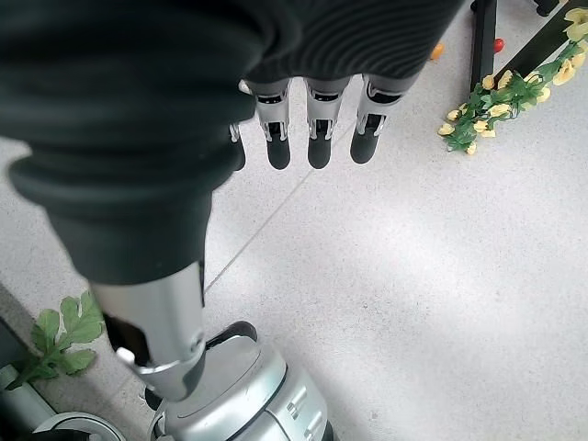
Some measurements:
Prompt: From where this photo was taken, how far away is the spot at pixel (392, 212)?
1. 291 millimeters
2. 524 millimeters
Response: 2

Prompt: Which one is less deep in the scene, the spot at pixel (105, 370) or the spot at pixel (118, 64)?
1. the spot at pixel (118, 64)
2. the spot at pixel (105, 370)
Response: 1

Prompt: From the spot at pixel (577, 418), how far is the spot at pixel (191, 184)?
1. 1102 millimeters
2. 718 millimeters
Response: 2

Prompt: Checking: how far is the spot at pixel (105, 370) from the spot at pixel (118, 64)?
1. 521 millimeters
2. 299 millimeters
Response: 1

